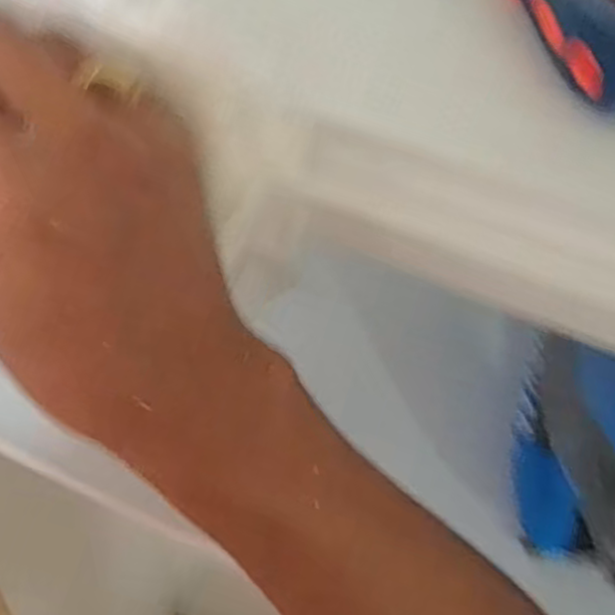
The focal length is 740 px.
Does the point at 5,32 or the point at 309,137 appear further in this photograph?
the point at 309,137

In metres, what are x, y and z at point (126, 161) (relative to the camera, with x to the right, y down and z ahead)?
(-0.048, -0.039, 0.193)

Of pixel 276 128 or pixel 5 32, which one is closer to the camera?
pixel 5 32

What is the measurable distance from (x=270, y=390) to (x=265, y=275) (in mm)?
55

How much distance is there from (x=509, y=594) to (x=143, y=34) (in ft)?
0.804

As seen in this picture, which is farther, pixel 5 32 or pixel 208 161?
pixel 208 161

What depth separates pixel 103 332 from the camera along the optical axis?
0.198 meters

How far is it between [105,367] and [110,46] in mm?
110

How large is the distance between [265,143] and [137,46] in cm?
5.5

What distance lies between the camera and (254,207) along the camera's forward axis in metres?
0.259

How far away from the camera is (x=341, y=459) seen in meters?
0.255

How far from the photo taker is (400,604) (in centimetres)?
25.6

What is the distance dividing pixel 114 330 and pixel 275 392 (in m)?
0.060

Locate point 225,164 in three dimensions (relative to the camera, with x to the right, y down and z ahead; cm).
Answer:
(-2.8, -5.0, 25.0)

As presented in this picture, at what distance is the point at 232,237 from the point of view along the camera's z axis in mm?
265

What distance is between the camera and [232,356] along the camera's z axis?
0.751ft

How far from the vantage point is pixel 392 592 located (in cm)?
25.4

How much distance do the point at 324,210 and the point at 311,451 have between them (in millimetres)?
83

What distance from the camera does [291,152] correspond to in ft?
0.836

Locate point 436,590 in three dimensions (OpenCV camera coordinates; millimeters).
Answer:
(43, 93, 261)

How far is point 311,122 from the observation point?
0.254 metres
